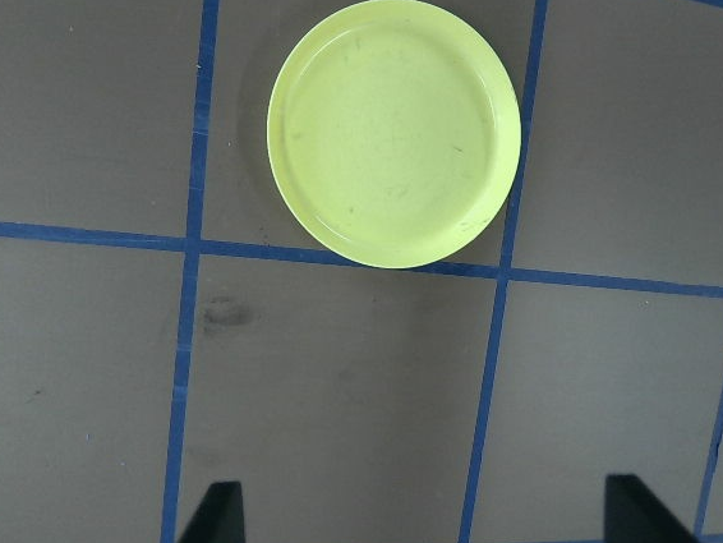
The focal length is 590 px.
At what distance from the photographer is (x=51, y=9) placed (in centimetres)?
37.2

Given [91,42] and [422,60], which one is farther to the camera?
[422,60]

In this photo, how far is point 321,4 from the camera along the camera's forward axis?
15.97 inches

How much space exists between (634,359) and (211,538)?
47.0 cm

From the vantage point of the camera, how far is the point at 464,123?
0.437 metres

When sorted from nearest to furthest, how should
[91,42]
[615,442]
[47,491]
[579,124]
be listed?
[91,42], [47,491], [579,124], [615,442]

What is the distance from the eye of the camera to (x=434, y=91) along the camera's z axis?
0.428 metres

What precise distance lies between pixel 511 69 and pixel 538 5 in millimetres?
51

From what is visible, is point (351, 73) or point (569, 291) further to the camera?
point (569, 291)

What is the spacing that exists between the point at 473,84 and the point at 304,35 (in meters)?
0.126

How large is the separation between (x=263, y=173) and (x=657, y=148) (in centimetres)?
31.9

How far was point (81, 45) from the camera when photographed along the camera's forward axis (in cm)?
37.9

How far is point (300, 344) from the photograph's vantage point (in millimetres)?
441

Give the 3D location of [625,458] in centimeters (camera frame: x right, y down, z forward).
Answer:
(23.5, 16.6, 52.0)

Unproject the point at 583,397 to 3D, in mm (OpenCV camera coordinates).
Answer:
(190, 108, 501)

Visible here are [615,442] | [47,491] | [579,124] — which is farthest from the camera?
[615,442]

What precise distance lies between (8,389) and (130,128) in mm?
194

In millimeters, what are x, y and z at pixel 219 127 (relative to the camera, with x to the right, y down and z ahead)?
(-97, -98, 404)

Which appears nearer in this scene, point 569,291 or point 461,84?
point 461,84

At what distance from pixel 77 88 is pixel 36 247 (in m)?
0.106

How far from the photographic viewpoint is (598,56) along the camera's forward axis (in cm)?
45.5

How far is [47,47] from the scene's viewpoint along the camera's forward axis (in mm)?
375

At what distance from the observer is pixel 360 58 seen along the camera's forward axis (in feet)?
1.355
